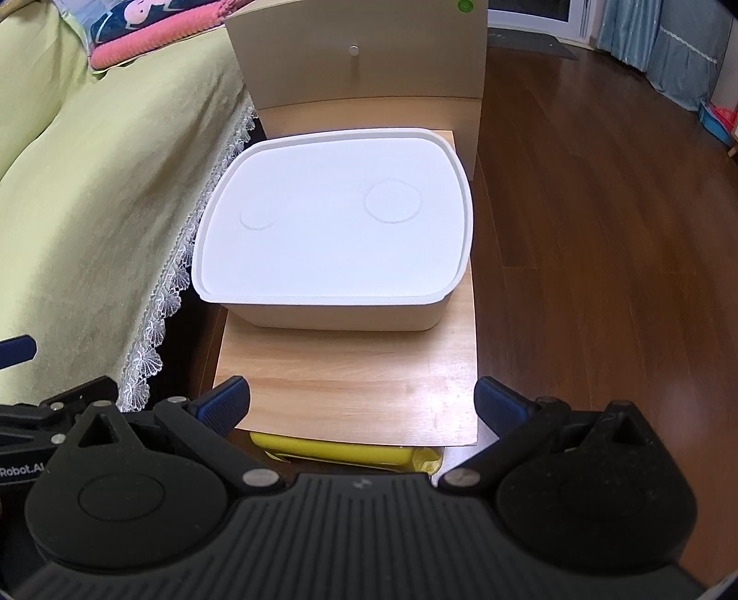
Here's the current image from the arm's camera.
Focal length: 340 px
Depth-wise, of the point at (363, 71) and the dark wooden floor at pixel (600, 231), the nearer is the point at (363, 71).
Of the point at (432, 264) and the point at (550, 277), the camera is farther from the point at (550, 277).
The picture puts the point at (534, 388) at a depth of 538 mm.
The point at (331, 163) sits 394 mm from the camera.
